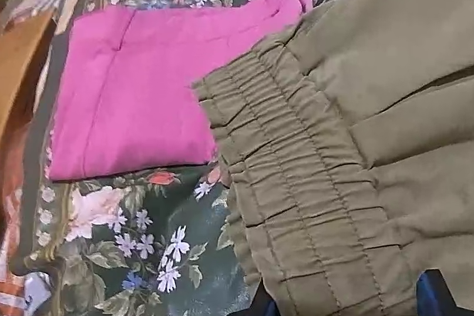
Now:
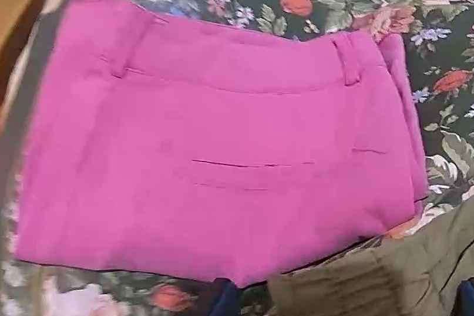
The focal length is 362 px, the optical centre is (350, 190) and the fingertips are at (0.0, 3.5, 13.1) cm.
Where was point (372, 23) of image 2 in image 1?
out of view
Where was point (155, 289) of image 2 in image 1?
[150, 175]
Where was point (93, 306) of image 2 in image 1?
[105, 196]
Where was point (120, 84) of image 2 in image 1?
[117, 54]
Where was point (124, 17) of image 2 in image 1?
[115, 16]
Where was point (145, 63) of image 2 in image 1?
[133, 39]
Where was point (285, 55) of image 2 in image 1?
[229, 14]
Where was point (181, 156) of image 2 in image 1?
[162, 86]
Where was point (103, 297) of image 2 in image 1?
[113, 190]
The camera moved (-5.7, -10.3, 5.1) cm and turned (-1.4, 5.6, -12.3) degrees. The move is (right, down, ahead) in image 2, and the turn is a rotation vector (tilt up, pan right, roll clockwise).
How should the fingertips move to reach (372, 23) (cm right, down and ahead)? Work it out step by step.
Same point in image 1: out of view, so can't triangulate
Depth by eye ≈ 27.2 cm
Right of the camera ≈ 1.8 cm
Down from the camera ≈ -13.6 cm
From the fingertips = (right, down, depth) - fingertips = (1.8, -13.6, 27.2) - (0.0, 3.5, 13.1) = (1.8, -17.1, 14.1) cm
Between the fingers? no
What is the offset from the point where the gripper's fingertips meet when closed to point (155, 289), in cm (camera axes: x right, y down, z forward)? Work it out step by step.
Same point in image 1: (150, 175)
Lens distortion: too large to triangulate
Depth by eye ≈ 16.9 cm
Right of the camera ≈ -10.5 cm
Down from the camera ≈ 5.3 cm
From the fingertips = (right, down, depth) - fingertips = (-10.5, 5.3, 16.9) - (0.0, 3.5, 13.1) = (-10.5, 1.8, 3.8) cm
Between the fingers? no
